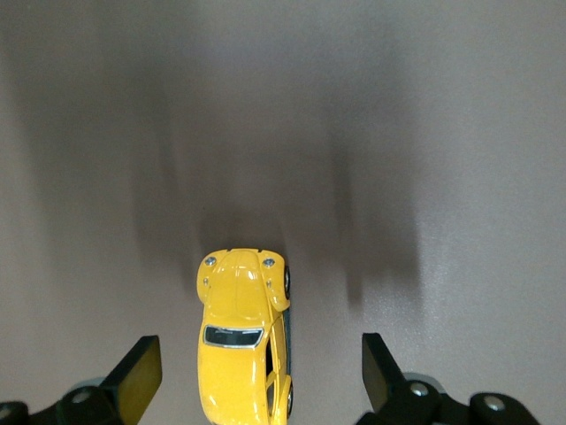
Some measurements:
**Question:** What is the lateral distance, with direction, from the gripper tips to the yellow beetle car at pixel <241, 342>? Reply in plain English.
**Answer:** It comes to 0.008 m to the left.

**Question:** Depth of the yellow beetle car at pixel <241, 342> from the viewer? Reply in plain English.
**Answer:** Roughly 0.151 m from the viewpoint.

